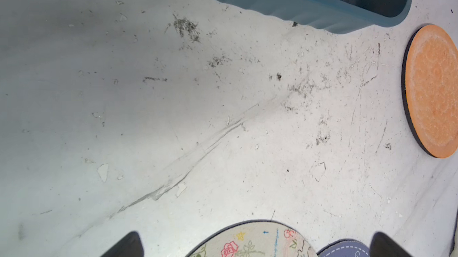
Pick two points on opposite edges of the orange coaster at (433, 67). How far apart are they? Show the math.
Physical span ≈ 21.2 cm
Edge pixels: (431, 24), (437, 157)
Span in the image = √((437 - 431)² + (157 - 24)²) = 133 px
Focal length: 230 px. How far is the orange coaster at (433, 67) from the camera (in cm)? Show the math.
Depth = focal length · physical span / span in the image = 230 · 21.2 / 133 = 36.7 cm
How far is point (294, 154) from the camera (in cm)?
24.0
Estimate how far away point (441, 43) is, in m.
0.40
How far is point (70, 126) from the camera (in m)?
0.15
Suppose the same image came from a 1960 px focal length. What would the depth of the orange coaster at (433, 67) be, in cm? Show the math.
Depth = focal length · physical span / span in the image = 1960 · 21.2 / 133 = 312.4 cm
